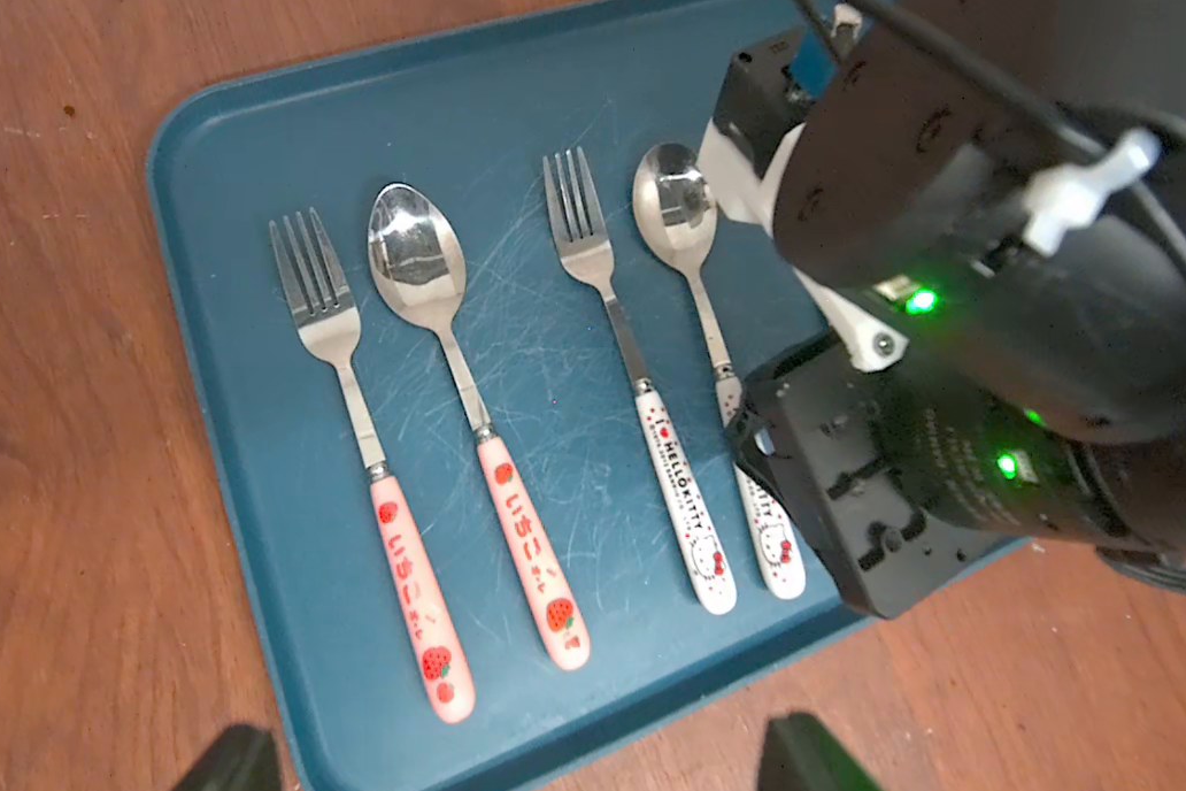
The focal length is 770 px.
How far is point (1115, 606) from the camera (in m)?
0.340
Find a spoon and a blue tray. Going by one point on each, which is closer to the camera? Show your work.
Spoon: pixel (417, 262), depth ≈ 29.7 cm
Blue tray: pixel (447, 114), depth ≈ 33.5 cm
Comparison: 29.7 < 33.5
Closer: spoon
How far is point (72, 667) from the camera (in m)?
0.260
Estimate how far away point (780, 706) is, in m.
0.300
